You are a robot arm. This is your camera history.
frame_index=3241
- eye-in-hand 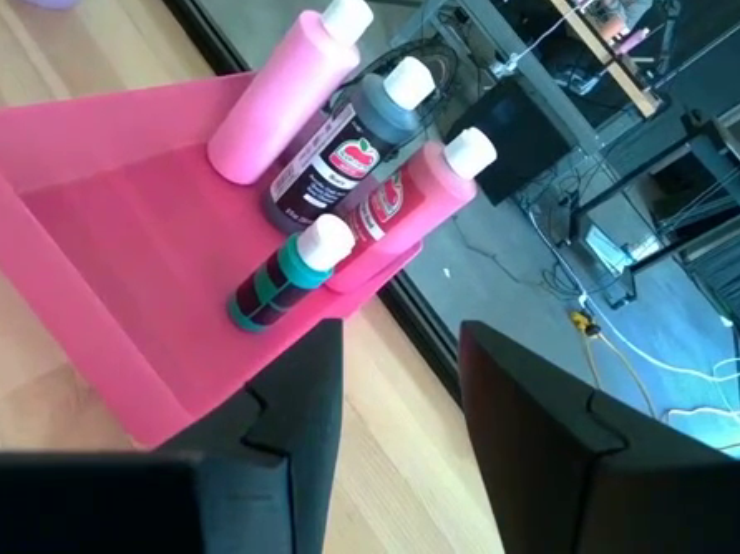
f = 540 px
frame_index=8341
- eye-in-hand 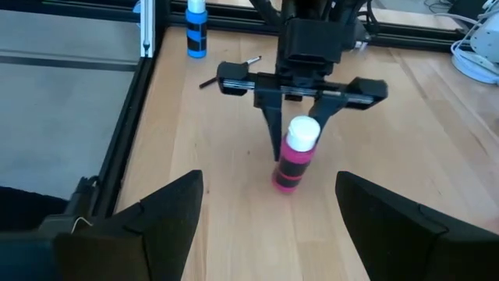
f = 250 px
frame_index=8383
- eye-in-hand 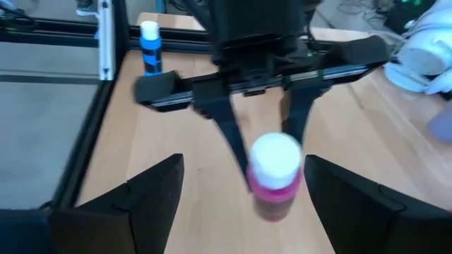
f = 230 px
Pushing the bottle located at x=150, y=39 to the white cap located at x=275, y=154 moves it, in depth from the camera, closer
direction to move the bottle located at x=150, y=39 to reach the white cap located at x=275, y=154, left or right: right
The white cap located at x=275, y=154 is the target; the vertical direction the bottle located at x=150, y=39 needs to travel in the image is down.
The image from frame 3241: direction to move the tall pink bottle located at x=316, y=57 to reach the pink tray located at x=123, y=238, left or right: left
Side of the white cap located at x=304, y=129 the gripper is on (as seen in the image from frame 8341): left
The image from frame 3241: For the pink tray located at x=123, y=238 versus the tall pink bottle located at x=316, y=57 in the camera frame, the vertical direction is down.
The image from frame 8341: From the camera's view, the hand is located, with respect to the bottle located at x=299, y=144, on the left.
